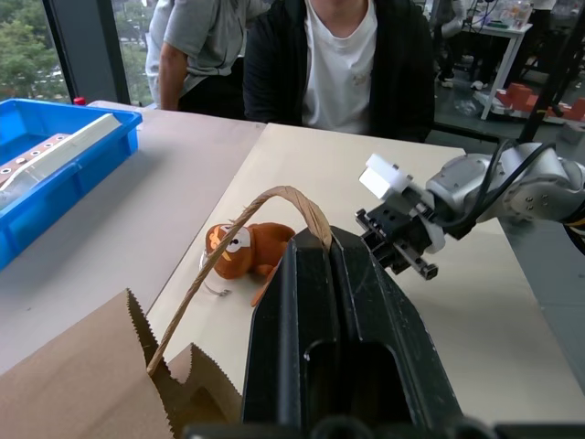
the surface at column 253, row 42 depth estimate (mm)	886
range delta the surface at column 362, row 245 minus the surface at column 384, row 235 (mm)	-240
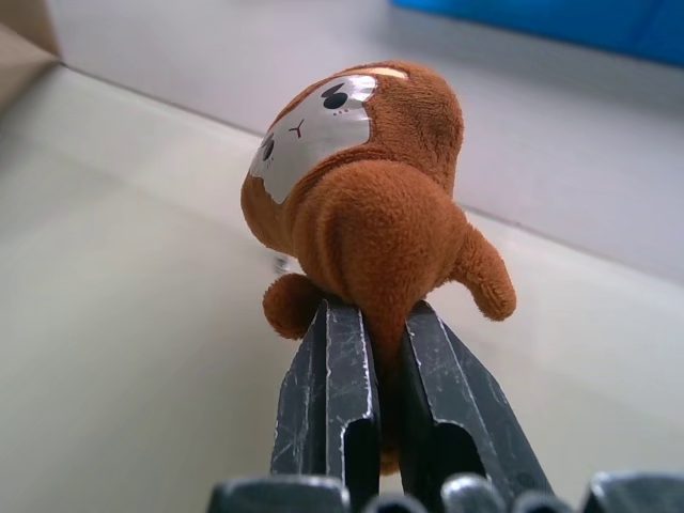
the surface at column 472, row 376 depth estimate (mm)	66
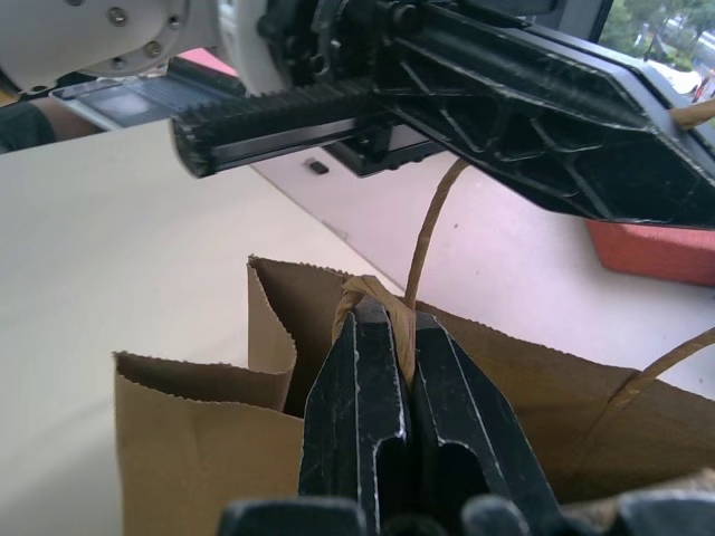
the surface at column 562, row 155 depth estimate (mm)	79
